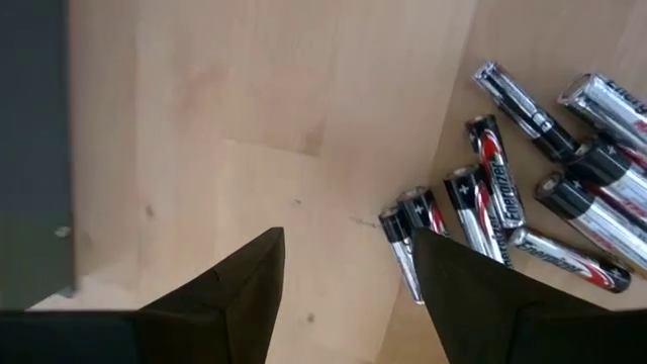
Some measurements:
physical length of the thin battery at <553, 141>	4.4 centimetres
